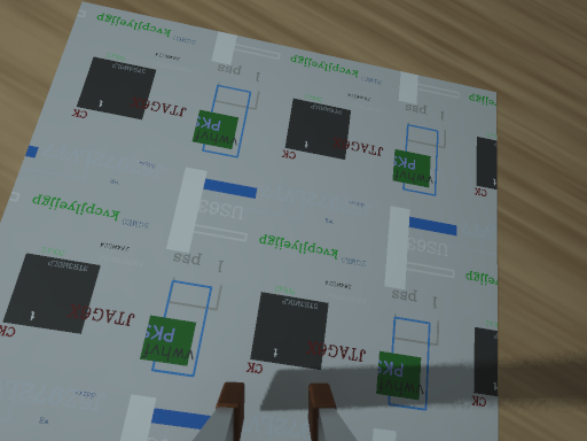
is point (275, 320) closer than 4 inches to the camera
(yes/no)
No.
is point (274, 13) closer than 16 inches to the camera
(yes/no)
Yes.
is point (292, 80) closer than 20 inches to the camera
(yes/no)
Yes.
is point (335, 32) closer than 4 inches to the camera
(yes/no)
No.
is point (463, 357) closer than 10 inches to the camera
(yes/no)
Yes.
is point (9, 74) closer than 5 inches to the camera
(yes/no)
No.
